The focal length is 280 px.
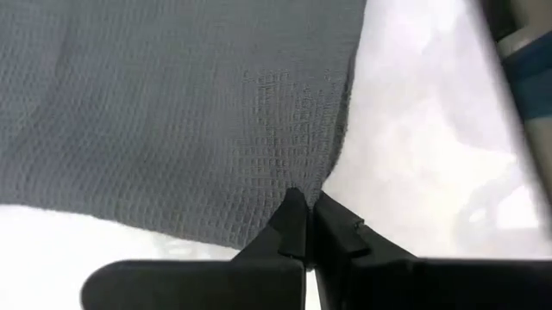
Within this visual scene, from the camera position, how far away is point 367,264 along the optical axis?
0.054m

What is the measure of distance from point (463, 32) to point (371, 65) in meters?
0.068

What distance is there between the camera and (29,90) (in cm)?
13.4

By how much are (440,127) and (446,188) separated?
38 mm

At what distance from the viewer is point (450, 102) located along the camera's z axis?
0.580ft

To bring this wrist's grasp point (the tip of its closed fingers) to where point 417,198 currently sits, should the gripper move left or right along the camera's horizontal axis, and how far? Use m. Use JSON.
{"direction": "right", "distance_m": 0.075}

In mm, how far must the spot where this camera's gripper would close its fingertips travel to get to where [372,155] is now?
77

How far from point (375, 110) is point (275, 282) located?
0.155m

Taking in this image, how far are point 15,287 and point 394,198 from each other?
0.679ft

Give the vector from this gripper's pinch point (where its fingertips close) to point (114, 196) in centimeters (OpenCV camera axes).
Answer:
(-8.5, -0.1, 1.7)

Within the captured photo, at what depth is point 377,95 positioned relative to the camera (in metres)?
0.171

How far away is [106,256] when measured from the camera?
0.145m

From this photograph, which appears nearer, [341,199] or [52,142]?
[52,142]

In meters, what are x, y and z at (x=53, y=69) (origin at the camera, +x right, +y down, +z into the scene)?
(-0.112, -0.044, 0.138)

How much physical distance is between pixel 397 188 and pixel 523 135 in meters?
0.097

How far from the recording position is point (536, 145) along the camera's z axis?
183 mm

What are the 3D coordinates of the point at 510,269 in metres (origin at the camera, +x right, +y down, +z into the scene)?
(0.029, 0.014, 0.035)

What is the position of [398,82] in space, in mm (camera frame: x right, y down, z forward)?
(75, -47, 173)

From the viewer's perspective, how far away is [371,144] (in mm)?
168

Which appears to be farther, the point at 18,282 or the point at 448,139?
the point at 448,139

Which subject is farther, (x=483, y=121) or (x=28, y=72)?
(x=483, y=121)

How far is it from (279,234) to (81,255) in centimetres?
13.0

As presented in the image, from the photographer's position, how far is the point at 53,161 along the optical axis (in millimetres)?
129

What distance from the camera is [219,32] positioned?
5.85 inches

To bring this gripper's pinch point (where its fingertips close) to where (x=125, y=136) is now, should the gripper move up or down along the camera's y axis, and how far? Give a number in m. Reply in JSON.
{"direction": "up", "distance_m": 0.030}
